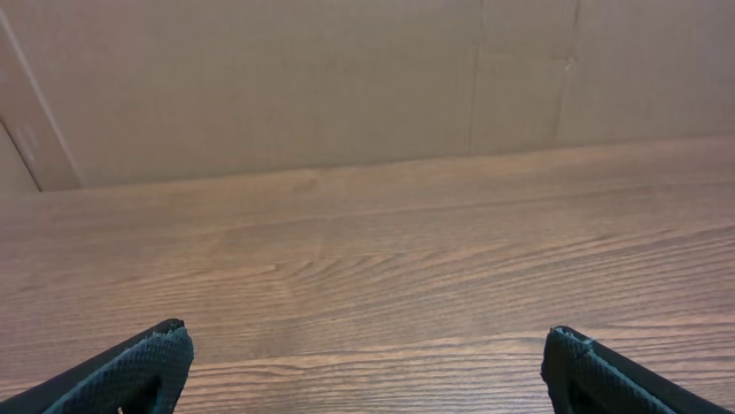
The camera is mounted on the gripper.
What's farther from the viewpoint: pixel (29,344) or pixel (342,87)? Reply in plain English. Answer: Pixel (342,87), I'd say.
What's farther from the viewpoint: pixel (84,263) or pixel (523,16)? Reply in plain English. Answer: Pixel (523,16), I'd say.
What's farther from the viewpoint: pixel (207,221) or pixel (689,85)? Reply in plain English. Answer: Pixel (689,85), I'd say.
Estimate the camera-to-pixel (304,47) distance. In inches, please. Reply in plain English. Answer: It's roughly 20.7 inches from the lens.
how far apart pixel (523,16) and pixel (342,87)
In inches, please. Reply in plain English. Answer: approx 10.9 inches
